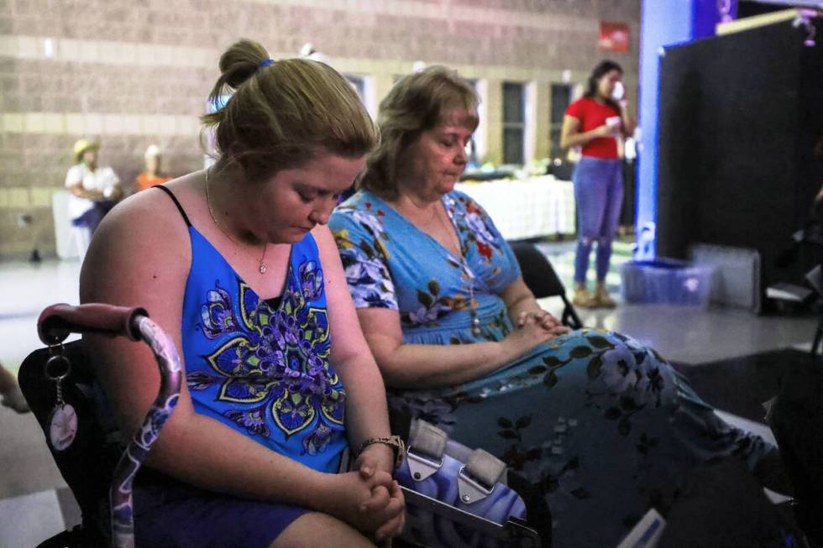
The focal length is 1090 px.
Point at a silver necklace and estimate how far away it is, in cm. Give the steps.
Pixel: (469, 275)
Opposite edges: (443, 206), (480, 334)
Apparent size = √((480 - 443)² + (334 - 206)²) = 133 px
True size ≈ 34.6 cm
Depth = focal length · true size / apparent size = 1090 · 34.6 / 133 = 283.6 cm
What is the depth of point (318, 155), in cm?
202.8
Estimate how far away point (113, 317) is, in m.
1.66
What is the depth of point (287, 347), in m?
2.13
